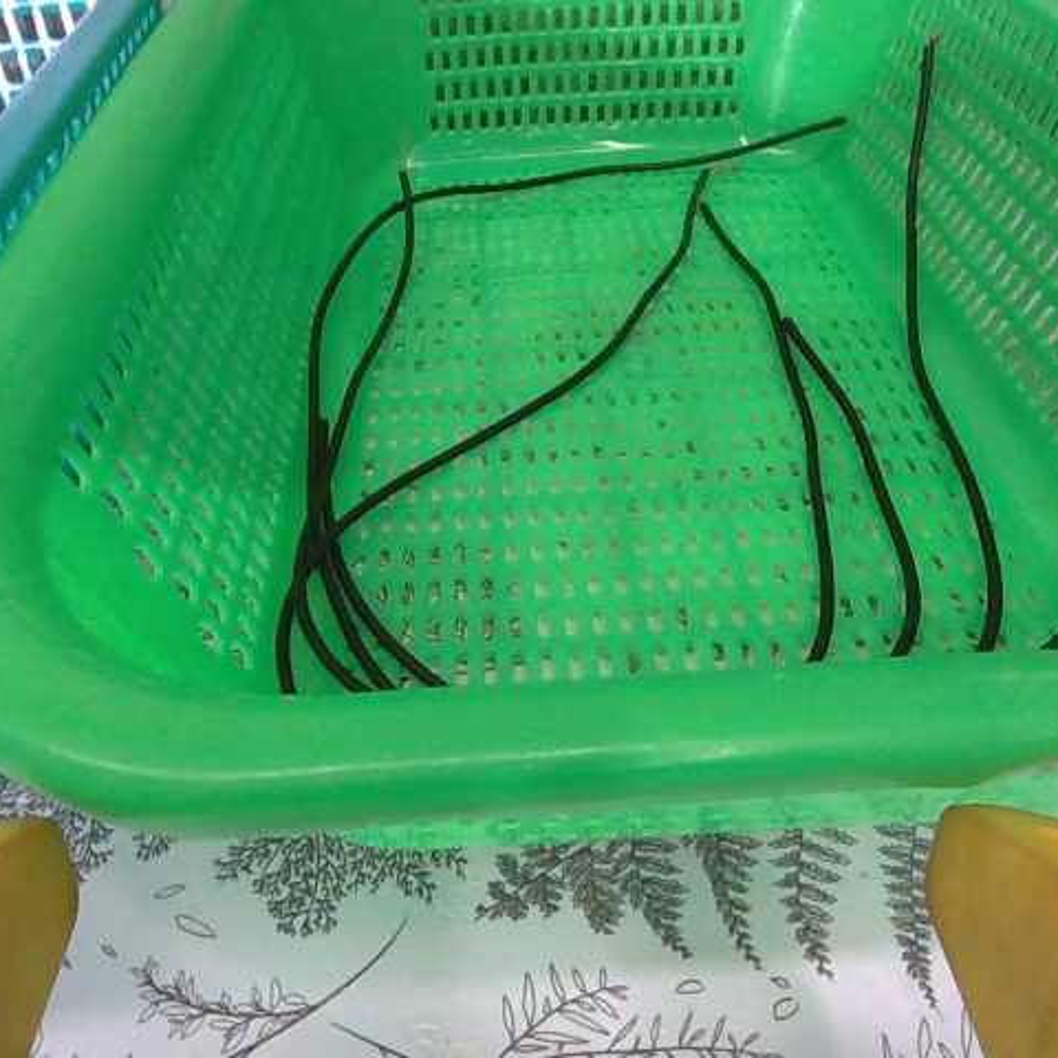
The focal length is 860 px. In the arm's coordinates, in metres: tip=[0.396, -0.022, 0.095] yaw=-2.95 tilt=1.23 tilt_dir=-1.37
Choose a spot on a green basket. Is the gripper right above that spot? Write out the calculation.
Green basket: pixel (84, 497)
Spot straight below the gripper: (502, 856)
Error right in the image ≈ -0.069 m
Error up in the image ≈ 0.066 m
Image right, in the arm's axes = (cos(yaw), sin(yaw)) = (cos(-2.95), sin(-2.95)) = (-0.982, -0.190)
Image up, in the arm's axes = (-sin(yaw), cos(yaw)) = (0.190, -0.982)
Move = error right × image right + error up × image up = -0.069 × (-0.982, -0.190) + 0.066 × (0.190, -0.982) = (0.080, -0.052) m
Target = tip + move = (0.396, -0.022) + (0.080, -0.052) = (0.476, -0.074) m
Length of the move = √(0.080² + (-0.052)²) = 0.095 m
Lined up (within 0.02 m)? 0.095 ≥ 0.02, so no
